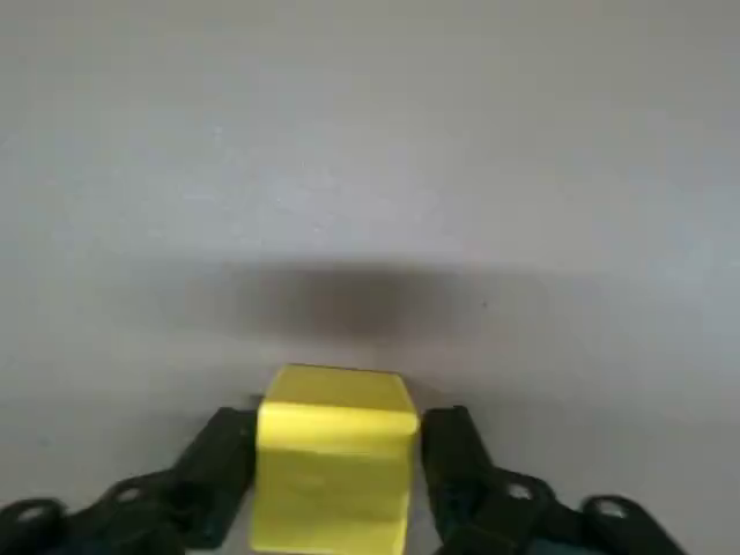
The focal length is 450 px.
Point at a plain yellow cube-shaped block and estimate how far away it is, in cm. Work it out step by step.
Pixel: (338, 428)
Opposite edges: (257, 456), (410, 466)
Apparent size = √((410 - 257)² + (466 - 456)²) = 153 px
Physical size ≈ 4.4 cm
Distance from the camera = focal length × physical size / apparent size = 450 × 4.4 / 153 = 12.9 cm
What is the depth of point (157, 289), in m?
0.176
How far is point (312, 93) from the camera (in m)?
0.176
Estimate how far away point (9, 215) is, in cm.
17.1
